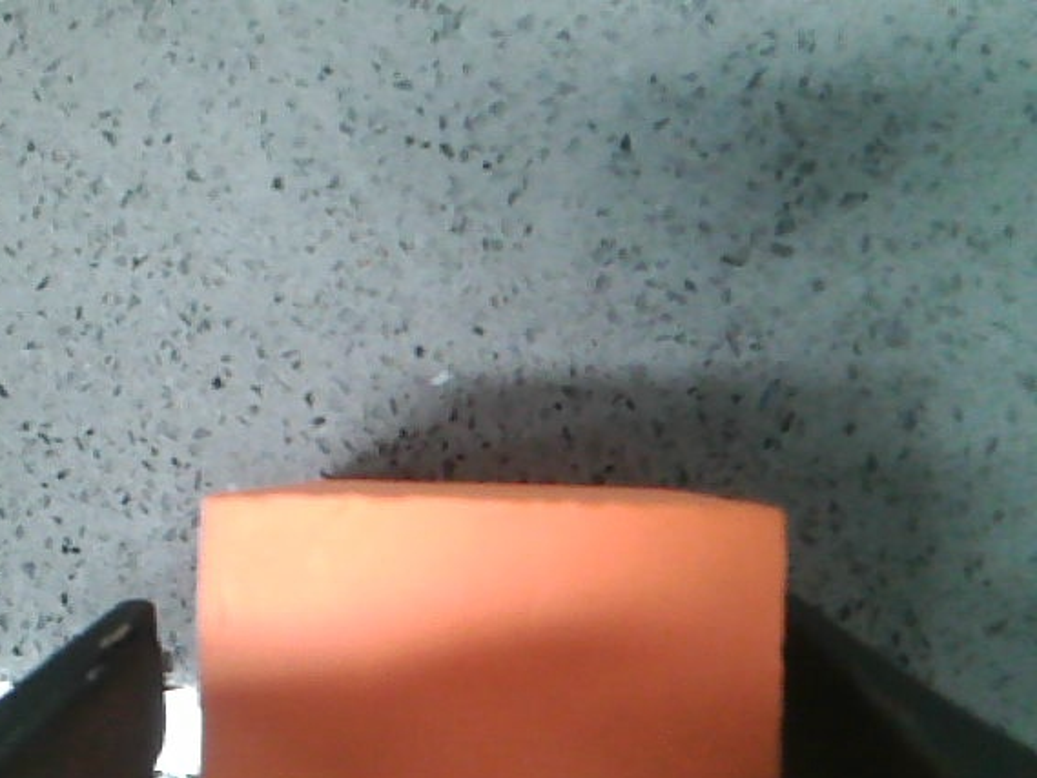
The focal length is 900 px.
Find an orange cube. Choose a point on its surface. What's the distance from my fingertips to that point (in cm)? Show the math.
Where the fingertips would meet: at (470, 662), depth ≈ 11.7 cm
Orange cube: at (491, 673), depth ≈ 9.0 cm
Ahead = object depth − fingertip depth = 9.0 − 11.7 = -2.7 cm
Right of the fingertips ≈ 0.1 cm
Down from the fingertips ≈ -0.6 cm
Total distance = √(ahead² + right² + down²) = √((-2.7)² + 0.1² + (-0.6)²) = 2.8 cm
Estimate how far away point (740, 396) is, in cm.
15.1
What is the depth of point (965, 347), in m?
0.150
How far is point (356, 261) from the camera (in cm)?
15.6
